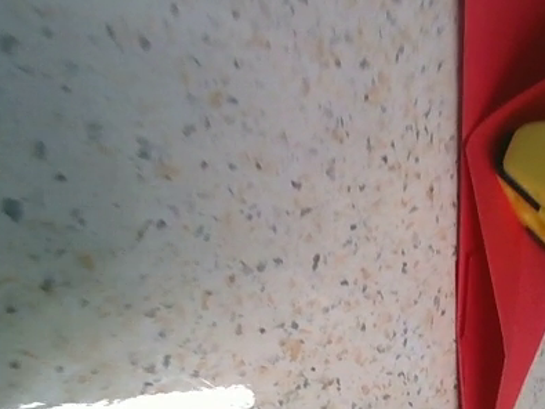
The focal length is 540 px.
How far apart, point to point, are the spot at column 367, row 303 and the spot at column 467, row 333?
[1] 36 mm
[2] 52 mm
2
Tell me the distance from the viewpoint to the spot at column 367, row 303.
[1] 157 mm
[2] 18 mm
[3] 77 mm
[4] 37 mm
1
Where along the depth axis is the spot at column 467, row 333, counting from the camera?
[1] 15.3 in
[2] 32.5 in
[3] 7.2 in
3
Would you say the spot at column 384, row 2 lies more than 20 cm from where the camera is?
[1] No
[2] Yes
1
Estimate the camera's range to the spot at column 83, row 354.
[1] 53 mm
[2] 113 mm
2
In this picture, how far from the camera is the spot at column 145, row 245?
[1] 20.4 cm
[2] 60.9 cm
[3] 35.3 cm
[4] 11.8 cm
4
